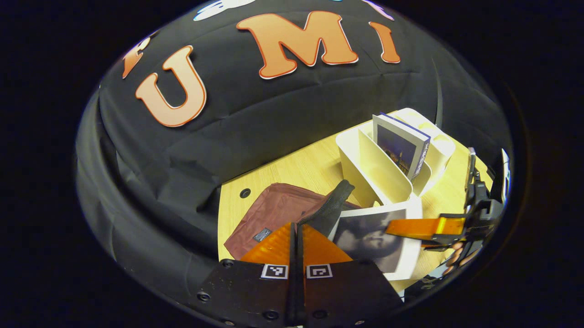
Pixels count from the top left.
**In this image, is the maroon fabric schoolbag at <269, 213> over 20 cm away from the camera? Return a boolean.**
true

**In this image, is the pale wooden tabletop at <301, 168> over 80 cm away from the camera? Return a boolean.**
false

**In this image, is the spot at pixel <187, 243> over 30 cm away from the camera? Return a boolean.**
true

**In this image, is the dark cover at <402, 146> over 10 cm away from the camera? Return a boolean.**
true

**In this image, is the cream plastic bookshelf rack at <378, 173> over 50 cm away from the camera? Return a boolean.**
false

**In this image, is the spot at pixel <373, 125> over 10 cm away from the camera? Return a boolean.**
true

